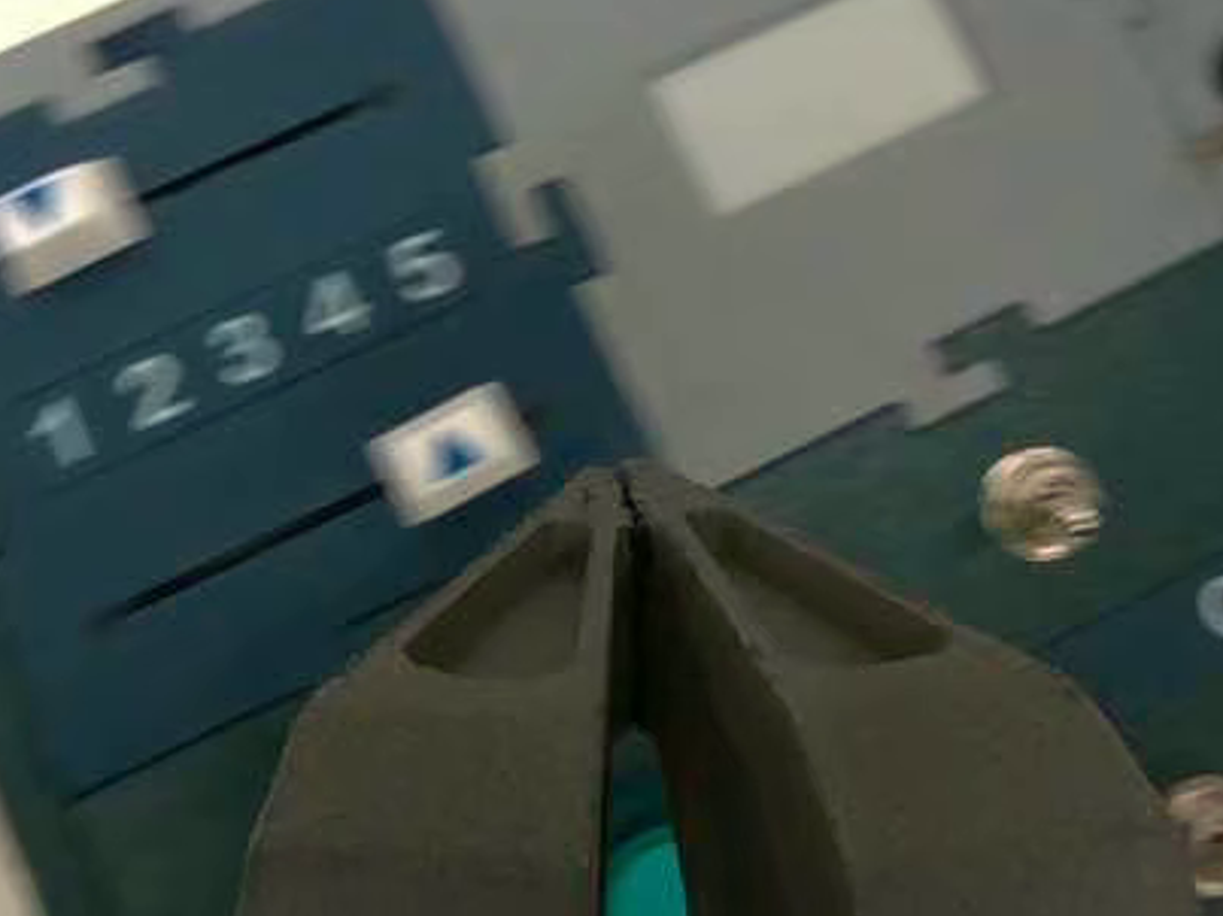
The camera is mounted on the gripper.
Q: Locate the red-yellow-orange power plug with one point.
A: This image doesn't seem to have a red-yellow-orange power plug in it.
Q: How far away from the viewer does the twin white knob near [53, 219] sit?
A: 19 cm
